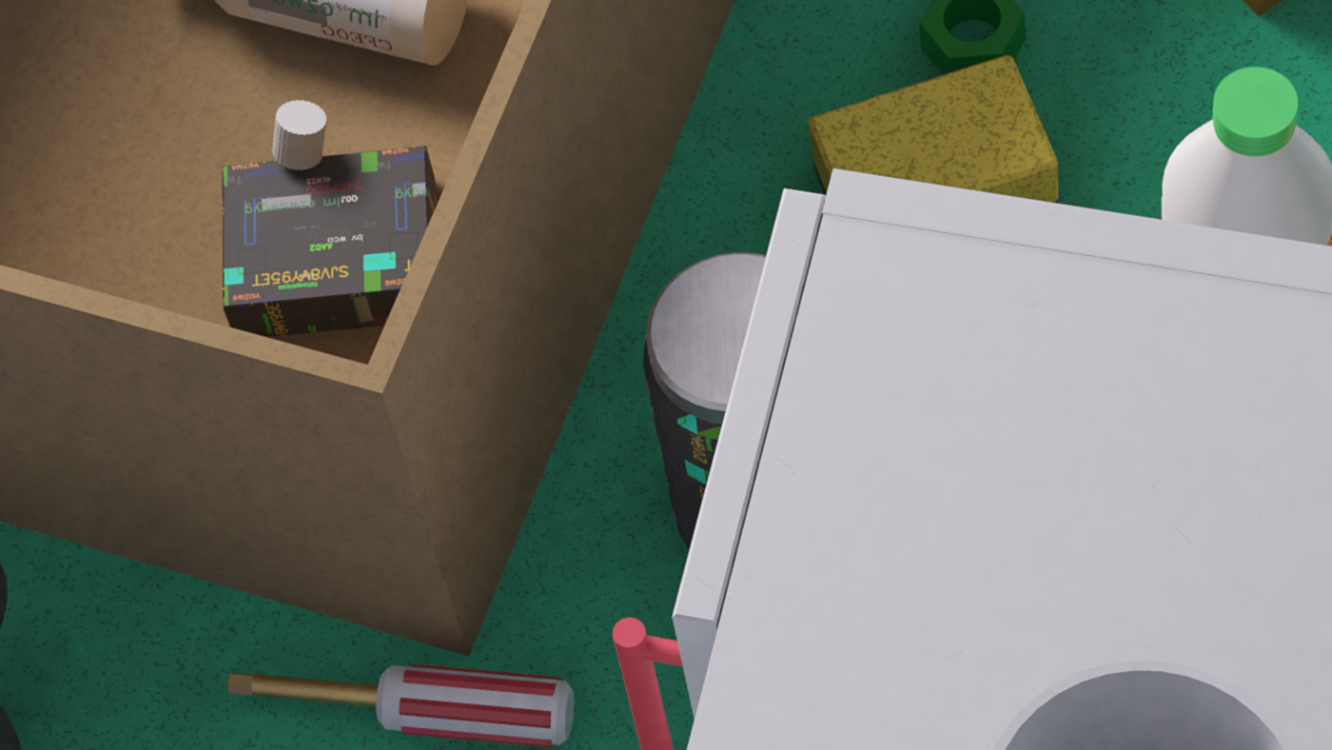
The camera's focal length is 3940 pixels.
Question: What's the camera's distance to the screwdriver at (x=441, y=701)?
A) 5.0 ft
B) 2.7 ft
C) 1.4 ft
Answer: A) 5.0 ft

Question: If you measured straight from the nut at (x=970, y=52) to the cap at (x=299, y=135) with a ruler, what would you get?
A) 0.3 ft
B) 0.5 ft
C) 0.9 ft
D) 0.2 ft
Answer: C) 0.9 ft

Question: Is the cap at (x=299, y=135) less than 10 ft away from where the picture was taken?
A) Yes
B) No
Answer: A) Yes

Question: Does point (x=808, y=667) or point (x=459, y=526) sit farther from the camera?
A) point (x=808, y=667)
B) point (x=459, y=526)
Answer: B) point (x=459, y=526)

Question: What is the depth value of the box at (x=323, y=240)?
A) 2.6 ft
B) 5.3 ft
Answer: B) 5.3 ft

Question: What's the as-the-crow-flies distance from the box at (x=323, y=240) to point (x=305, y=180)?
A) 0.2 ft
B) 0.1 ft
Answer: B) 0.1 ft

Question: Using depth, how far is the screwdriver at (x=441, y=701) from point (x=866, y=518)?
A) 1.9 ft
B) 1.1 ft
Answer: B) 1.1 ft

